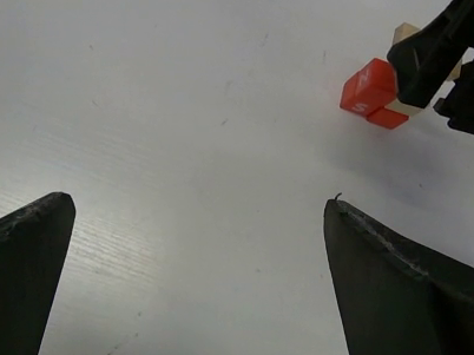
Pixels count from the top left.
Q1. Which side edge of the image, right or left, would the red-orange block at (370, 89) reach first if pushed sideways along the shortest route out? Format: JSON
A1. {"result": "right"}

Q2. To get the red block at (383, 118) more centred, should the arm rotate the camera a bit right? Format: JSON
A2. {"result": "yes"}

